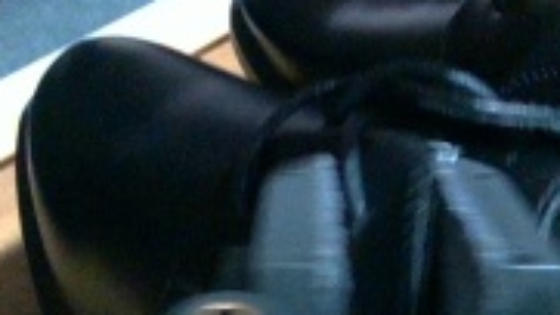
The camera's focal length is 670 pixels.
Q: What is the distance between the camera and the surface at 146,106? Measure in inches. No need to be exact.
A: 8
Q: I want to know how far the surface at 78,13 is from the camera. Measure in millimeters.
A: 1999
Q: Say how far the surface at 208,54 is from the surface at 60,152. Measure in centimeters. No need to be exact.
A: 13
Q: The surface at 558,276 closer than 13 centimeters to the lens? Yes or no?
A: yes
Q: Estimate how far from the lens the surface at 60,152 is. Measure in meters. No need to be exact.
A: 0.21
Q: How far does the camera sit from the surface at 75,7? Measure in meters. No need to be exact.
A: 2.03
